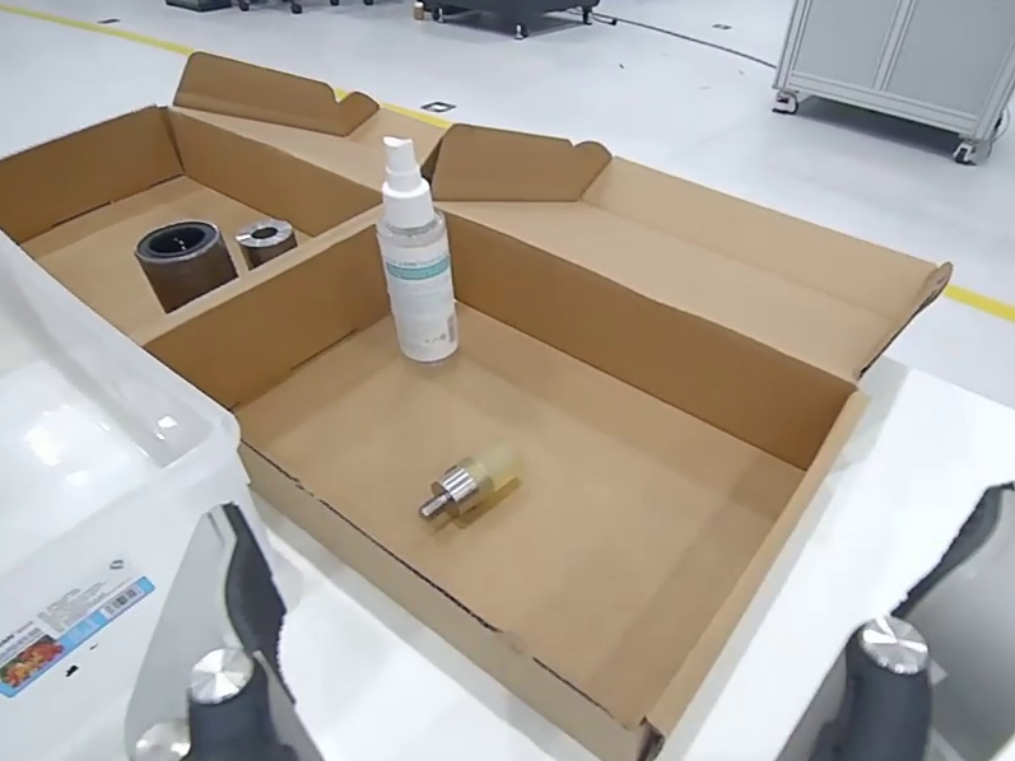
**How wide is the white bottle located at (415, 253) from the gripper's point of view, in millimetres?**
38 mm

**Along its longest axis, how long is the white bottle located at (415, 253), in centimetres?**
13.6 cm

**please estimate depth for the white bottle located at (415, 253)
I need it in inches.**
13.8 in

